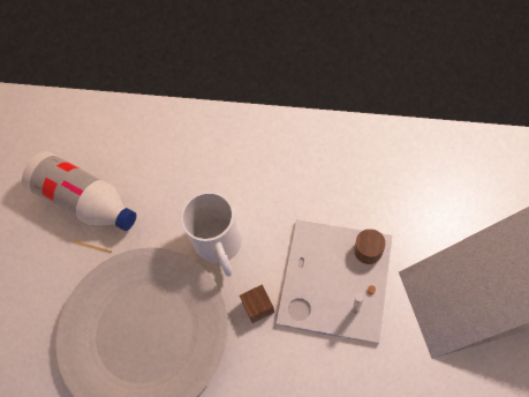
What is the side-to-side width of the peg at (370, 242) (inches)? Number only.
1.5
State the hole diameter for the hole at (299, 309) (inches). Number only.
1.2
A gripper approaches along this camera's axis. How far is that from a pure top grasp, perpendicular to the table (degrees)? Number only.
25
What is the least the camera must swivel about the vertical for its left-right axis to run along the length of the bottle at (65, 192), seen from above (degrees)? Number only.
30
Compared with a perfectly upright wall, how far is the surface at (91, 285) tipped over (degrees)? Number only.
76
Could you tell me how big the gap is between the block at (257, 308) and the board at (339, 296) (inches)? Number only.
0.2
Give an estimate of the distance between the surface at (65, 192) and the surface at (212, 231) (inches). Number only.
8.3
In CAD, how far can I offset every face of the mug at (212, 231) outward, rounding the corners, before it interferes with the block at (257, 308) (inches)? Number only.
1.1
